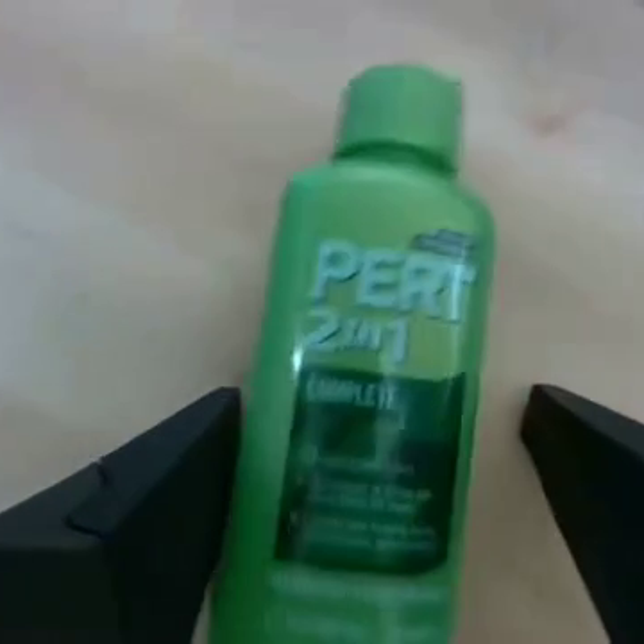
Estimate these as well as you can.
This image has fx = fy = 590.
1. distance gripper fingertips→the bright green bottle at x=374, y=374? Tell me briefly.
From the end effector fingertips to the bright green bottle at x=374, y=374 it is 3.6 cm.
